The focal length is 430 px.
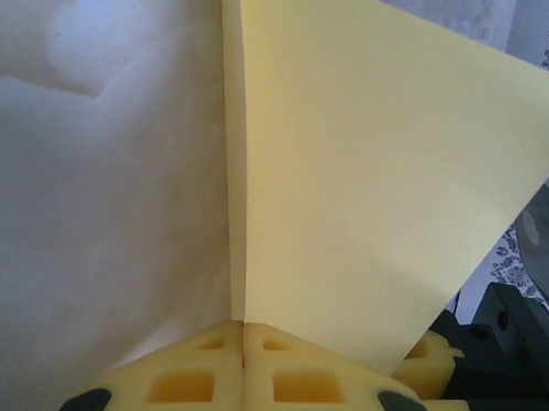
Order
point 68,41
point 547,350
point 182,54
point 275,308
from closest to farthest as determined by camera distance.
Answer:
1. point 68,41
2. point 182,54
3. point 275,308
4. point 547,350

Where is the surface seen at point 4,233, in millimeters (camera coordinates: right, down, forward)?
(-42, 4, 64)

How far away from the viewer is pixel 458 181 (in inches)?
4.10

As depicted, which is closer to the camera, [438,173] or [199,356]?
[199,356]

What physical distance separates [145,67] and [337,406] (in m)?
0.066

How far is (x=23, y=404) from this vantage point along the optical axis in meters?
0.074

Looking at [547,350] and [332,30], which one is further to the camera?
[547,350]

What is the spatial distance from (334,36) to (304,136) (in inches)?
0.88

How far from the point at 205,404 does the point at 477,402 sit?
0.087 m

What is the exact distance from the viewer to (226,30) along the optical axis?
0.310 ft

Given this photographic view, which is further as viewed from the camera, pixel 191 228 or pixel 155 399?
pixel 191 228

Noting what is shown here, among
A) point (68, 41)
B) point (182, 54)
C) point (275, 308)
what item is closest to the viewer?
point (68, 41)

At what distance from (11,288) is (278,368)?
46 millimetres

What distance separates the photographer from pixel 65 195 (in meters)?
0.071

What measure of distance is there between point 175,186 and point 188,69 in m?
0.025

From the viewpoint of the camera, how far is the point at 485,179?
0.341ft

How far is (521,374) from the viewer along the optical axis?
133 mm

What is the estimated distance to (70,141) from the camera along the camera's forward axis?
0.070 m

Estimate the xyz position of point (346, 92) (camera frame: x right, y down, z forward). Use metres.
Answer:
(0.016, -0.025, 0.096)

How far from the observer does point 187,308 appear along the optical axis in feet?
0.357

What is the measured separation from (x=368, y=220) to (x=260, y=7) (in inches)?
2.14

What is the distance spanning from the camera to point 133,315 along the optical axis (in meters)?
0.093

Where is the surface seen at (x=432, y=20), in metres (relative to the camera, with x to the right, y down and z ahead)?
(0.084, -0.099, 0.233)
